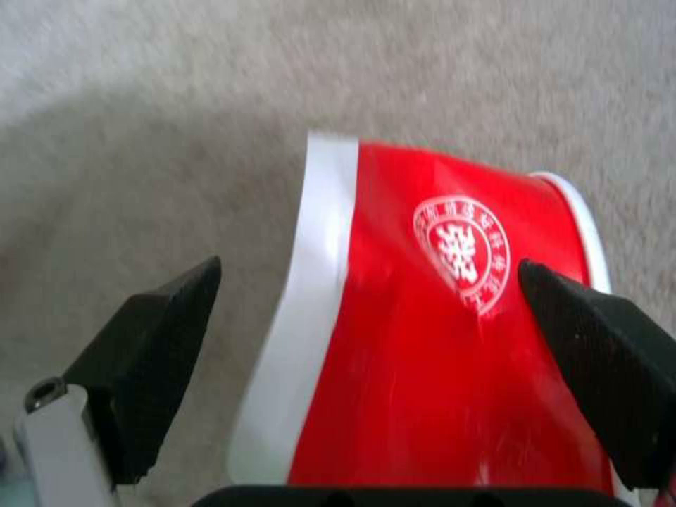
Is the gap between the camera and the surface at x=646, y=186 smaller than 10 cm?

no

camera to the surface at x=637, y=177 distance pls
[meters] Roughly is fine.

I'd say 0.21 m.

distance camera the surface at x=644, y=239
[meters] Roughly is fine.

0.19 m or so.

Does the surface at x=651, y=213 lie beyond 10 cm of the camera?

yes

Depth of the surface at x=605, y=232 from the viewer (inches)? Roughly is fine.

Approximately 8 in.

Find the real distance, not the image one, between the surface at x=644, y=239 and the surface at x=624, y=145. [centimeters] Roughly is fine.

Straight line: 5 cm.

